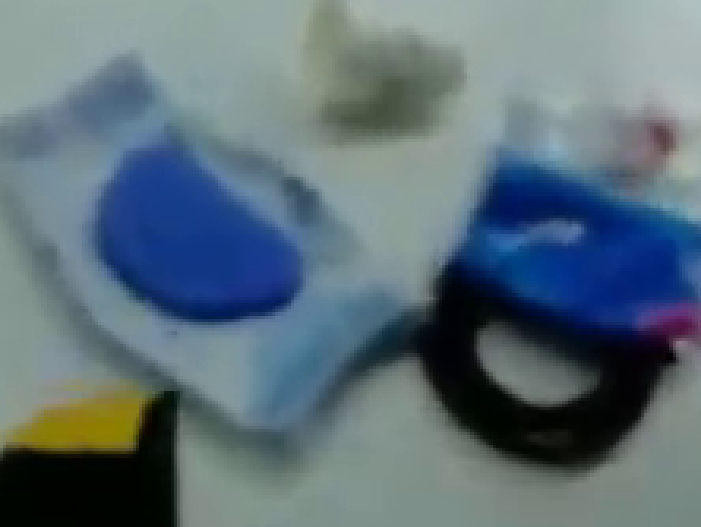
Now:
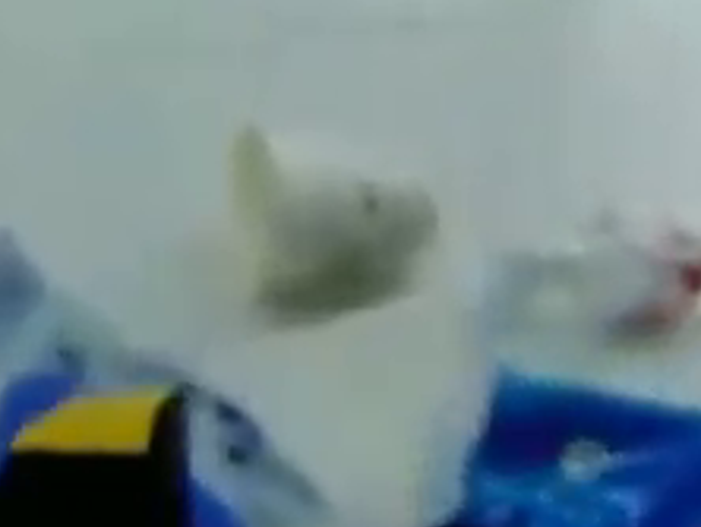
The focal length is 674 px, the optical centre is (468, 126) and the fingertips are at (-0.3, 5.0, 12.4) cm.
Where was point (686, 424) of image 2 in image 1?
[646, 221]
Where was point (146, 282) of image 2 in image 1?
[235, 101]
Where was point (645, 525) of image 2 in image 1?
[606, 286]
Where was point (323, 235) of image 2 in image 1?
[378, 66]
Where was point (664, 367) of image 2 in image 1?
[634, 193]
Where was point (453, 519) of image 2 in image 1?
[457, 256]
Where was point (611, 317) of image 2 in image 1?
[596, 162]
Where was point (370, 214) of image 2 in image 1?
[414, 57]
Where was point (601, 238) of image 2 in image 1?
[592, 98]
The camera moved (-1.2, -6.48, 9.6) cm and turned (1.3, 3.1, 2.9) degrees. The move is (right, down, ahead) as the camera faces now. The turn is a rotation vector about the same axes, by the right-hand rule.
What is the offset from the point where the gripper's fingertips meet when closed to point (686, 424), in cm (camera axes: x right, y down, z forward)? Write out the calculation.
Match in image 1: (646, 221)
Lens distortion: too large to triangulate
Estimated depth ≈ 22.6 cm
Right of the camera ≈ 8.2 cm
Down from the camera ≈ 11.2 cm
Offset = (right, down, depth) − fingertips = (8.2, 11.2, 22.6) − (-0.3, 5.0, 12.4) = (8.5, 6.2, 10.2) cm
Between the fingers? no
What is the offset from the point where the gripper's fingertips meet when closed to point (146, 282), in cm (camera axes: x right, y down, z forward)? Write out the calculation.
Match in image 1: (235, 101)
Lens distortion: too large to triangulate
Estimated depth ≈ 26.3 cm
Right of the camera ≈ -14.0 cm
Down from the camera ≈ 6.8 cm
Offset = (right, down, depth) − fingertips = (-14.0, 6.8, 26.3) − (-0.3, 5.0, 12.4) = (-13.7, 1.8, 13.9) cm
Between the fingers? no
